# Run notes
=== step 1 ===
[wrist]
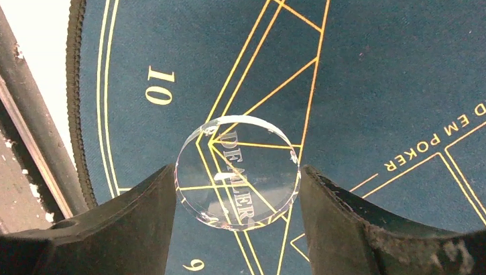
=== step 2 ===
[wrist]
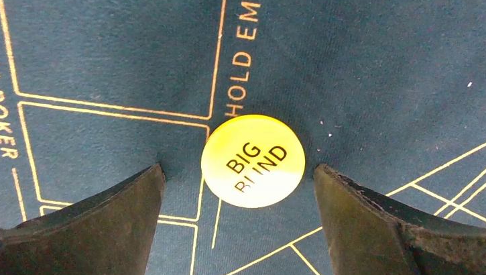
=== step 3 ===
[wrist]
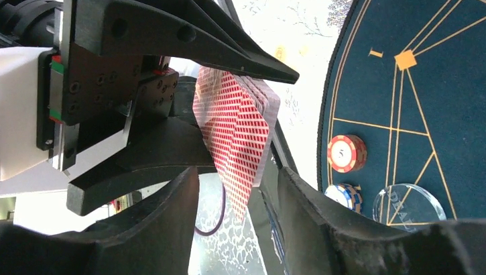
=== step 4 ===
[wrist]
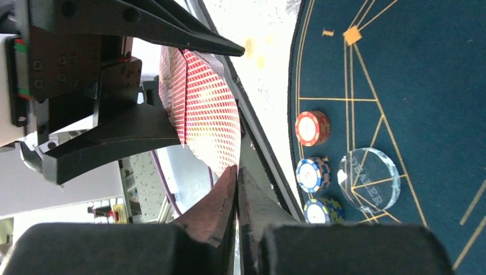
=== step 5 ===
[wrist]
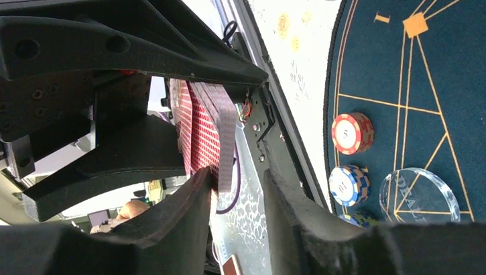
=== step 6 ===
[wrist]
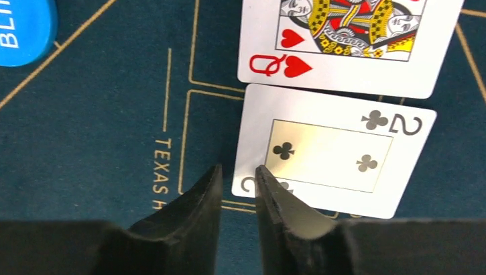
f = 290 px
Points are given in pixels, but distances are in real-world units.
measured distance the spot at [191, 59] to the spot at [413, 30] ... 95 mm
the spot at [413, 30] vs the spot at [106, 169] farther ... The spot at [106, 169]
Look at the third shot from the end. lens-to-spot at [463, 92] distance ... 211 mm
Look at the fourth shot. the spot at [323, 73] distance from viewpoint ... 326 mm
